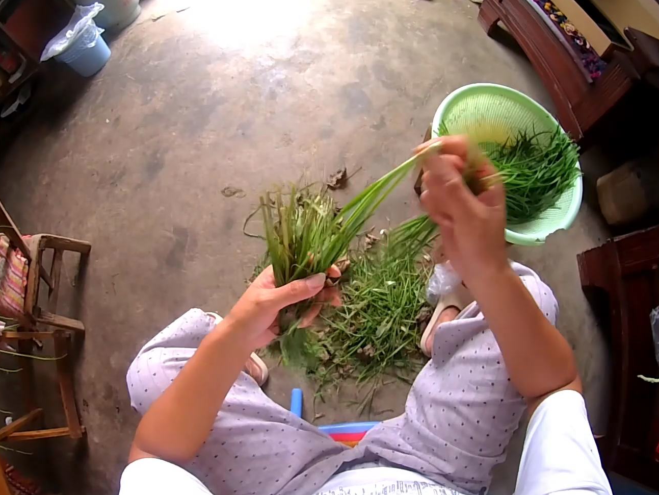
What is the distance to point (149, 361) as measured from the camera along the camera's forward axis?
36.4cm

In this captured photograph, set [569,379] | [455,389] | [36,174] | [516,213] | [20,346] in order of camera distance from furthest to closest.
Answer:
[36,174], [20,346], [516,213], [455,389], [569,379]

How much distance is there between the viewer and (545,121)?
49.9 centimetres

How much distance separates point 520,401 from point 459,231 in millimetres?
293

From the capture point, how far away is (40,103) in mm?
1110

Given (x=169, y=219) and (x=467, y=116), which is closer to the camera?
(x=467, y=116)

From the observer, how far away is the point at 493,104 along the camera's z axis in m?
0.552

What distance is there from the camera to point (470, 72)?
1.000 m

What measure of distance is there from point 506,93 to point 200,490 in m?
0.811

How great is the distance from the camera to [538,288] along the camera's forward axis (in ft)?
1.166

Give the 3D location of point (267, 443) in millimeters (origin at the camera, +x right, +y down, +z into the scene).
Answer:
(-89, 297, 403)

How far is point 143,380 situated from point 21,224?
1.451 metres

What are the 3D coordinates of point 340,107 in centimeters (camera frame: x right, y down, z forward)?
(4.1, -45.4, 95.5)

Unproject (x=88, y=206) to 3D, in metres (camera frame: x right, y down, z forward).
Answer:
(-0.948, -0.164, 0.968)

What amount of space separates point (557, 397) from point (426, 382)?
0.893 ft

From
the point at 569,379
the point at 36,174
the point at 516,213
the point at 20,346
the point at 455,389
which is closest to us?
the point at 569,379

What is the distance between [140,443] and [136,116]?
1198 mm

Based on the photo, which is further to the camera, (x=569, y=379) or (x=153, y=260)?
(x=153, y=260)

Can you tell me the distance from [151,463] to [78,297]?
0.968 metres

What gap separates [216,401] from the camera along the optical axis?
327 mm

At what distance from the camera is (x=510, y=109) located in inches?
21.48

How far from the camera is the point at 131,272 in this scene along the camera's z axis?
893mm
